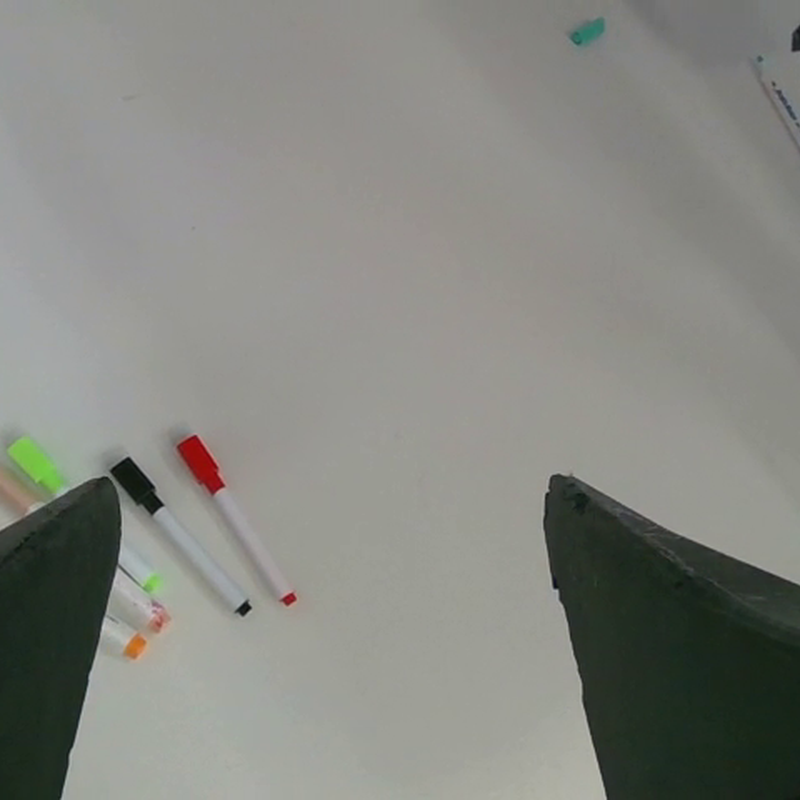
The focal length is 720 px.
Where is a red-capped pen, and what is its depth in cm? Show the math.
Pixel: (192, 449)
Opposite edges: (185, 439), (294, 603)
Size in the image = √((294 − 185)² + (603 − 439)²) = 197 px
Real size ≈ 10.5 cm
Distance = focal length × real size ÷ size in the image = 720 × 10.5 ÷ 197 = 38.4 cm
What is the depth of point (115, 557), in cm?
14.4
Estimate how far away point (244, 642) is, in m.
0.367
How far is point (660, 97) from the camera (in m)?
0.574
